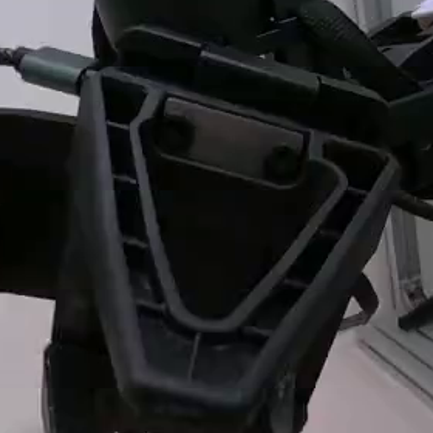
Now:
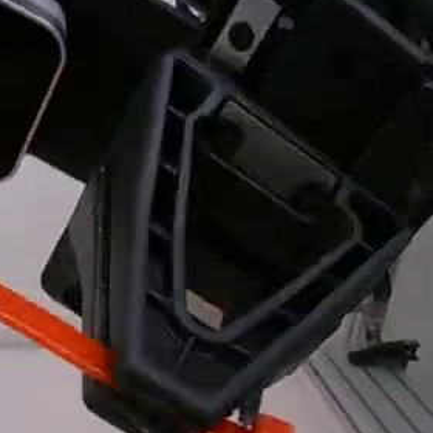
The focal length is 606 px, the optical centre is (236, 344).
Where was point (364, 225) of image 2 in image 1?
moved
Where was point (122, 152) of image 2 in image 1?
moved
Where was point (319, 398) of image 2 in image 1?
[384, 376]
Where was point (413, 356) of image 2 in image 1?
out of view
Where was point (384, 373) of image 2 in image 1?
out of view
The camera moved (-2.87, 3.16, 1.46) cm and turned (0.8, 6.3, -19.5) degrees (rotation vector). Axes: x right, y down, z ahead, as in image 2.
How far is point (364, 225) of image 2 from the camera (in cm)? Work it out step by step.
Match in image 1: it moved, so can't triangulate
Estimated depth: about 13.1 cm
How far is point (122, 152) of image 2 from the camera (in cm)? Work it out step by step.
Match in image 1: it moved, so can't triangulate
Estimated depth: about 11.5 cm
